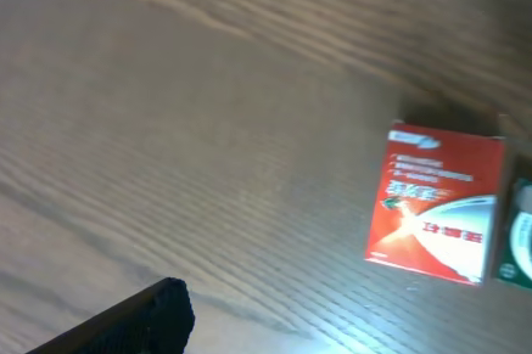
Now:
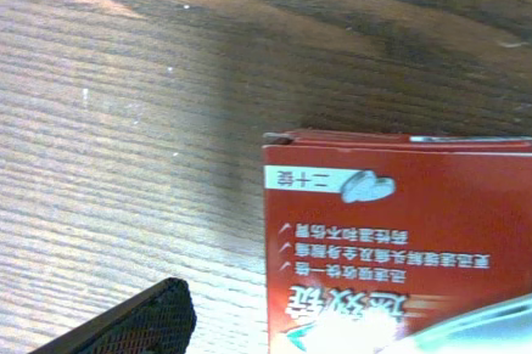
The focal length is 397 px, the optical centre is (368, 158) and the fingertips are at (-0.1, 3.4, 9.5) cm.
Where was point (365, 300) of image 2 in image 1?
[419, 189]
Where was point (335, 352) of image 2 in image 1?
[402, 211]
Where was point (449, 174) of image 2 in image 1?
[461, 143]
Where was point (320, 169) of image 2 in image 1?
[411, 134]
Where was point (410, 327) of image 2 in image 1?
[436, 203]
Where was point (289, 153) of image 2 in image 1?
[400, 126]
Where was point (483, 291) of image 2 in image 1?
[468, 191]
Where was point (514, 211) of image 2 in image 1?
[484, 159]
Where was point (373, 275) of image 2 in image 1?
[424, 178]
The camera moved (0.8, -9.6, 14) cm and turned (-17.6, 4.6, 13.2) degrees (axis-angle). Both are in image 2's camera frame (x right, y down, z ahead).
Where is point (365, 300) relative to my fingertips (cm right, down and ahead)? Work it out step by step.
Match in image 1: (419, 189)
Lens distortion: small
Corrected for the turn = (419, 189) rotated by (17.6, -4.6, -13.2) degrees = (379, 57)
Parallax in y = 57 - 300 = -243 px
Pixels from centre = 57 - 158 = -101 px
Depth = (focal length * move down - pixels from centre * move ahead) / parallax = (397 * (-9.6) - (-101) * 14) / (-243) = (-3811.2 - (-1414)) / (-243) = -2397.2 / (-243) = 9.9 cm
Right of the camera = (x - centre x) * depth / focal length = (365 - 368) * 9.9 / 397 = -0.1 cm
Down from the camera = (y - centre y) * depth / focal length = (300 - 158) * 9.9 / 397 = 3.5 cm
From the fingertips = (right, down, depth) - fingertips = (-0.1, 3.5, 9.9) - (-0.1, 3.4, 9.5) = (0.0, 0.1, 0.4) cm
Would the fingertips close on that exact spot? yes
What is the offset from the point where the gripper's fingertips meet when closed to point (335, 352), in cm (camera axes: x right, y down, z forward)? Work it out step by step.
Match in image 1: (402, 211)
Lens distortion: small
Corrected for the turn = (402, 211) rotated by (17.6, -4.6, -13.2) degrees = (367, 84)
Parallax in y = 84 - 352 = -268 px
Pixels from centre = 84 - 158 = -74 px
Depth = (focal length * move down - pixels from centre * move ahead) / parallax = (397 * (-9.6) - (-74) * 14) / (-268) = (-3811.2 - (-1036)) / (-268) = -2775.2 / (-268) = 10.4 cm
Right of the camera = (x - centre x) * depth / focal length = (335 - 368) * 10.4 / 397 = -0.9 cm
Down from the camera = (y - centre y) * depth / focal length = (352 - 158) * 10.4 / 397 = 5.1 cm
From the fingertips = (right, down, depth) - fingertips = (-0.9, 5.1, 10.4) - (-0.1, 3.4, 9.5) = (-0.8, 1.7, 0.9) cm
Would the fingertips close on that exact spot? no
